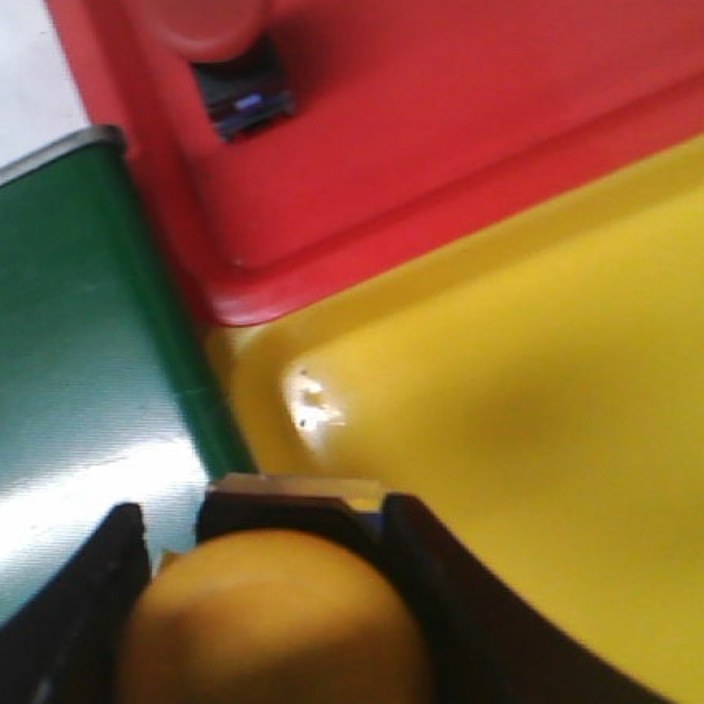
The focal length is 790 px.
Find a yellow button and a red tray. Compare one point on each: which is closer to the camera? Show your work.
Yellow button: pixel (276, 645), depth ≈ 8.3 cm
Red tray: pixel (474, 125), depth ≈ 28.3 cm
Comparison: 8.3 < 28.3
Closer to the camera: yellow button
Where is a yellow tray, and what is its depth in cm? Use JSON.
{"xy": [554, 461], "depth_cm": 27.4}
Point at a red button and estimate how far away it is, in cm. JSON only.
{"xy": [210, 15], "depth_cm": 22.2}
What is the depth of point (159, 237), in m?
0.238
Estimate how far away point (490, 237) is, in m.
0.260
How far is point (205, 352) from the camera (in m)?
0.232
